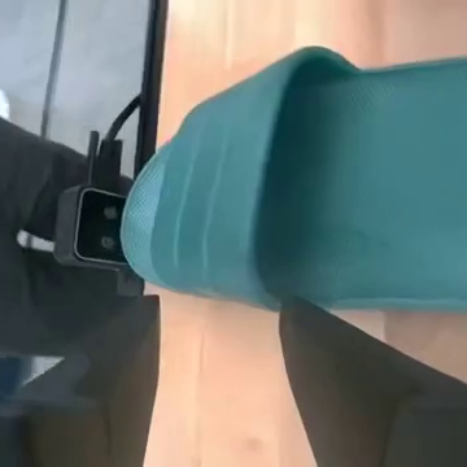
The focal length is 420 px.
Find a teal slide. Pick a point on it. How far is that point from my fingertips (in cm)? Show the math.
Where the fingertips would meet: at (227, 307), depth ≈ 10.9 cm
Teal slide: at (349, 187), depth ≈ 16.4 cm
Ahead = object depth − fingertip depth = 16.4 − 10.9 = 5.5 cm
Right of the fingertips ≈ 5.3 cm
Down from the fingertips ≈ -3.7 cm
Distance = √(ahead² + right² + down²) = √(5.5² + 5.3² + (-3.7)²) = 8.5 cm
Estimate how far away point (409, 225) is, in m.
0.146
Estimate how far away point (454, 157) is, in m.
0.141
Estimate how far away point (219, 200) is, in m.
0.157
